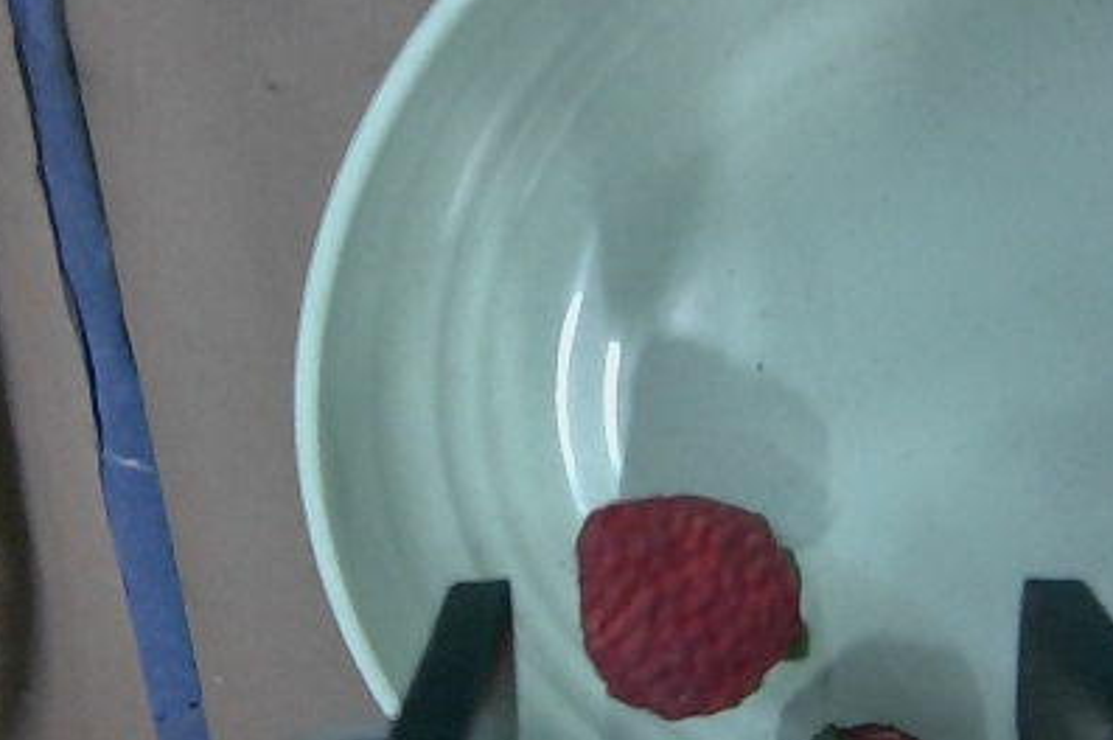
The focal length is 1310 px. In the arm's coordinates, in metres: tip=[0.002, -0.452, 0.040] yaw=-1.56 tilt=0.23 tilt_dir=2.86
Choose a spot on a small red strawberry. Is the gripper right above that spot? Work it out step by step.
Small red strawberry: at (688, 576)
Where the gripper would land: (776, 482)
Gap right in the picture ~ -0.011 m
Gap up in the picture ~ -0.004 m
Picture right, in the arm's axes = (cos(yaw), sin(yaw)) = (cos(-1.56), sin(-1.56)) = (0.011, -1.000)
Picture up, in the arm's axes = (-sin(yaw), cos(yaw)) = (1.000, 0.011)
Move = gap right * picture right + gap up * picture up = -0.011 * (0.011, -1.000) + (-0.004) * (1.000, 0.011) = (-0.004, 0.011) m
New position = tip + move = (0.002, -0.452) + (-0.004, 0.011) = (-0.002, -0.441) m
Distance to move = sqrt((-0.004)**2 + 0.011**2) = 0.012 m
Lined up (within 0.02 m)? 0.012 < 0.02, so yes
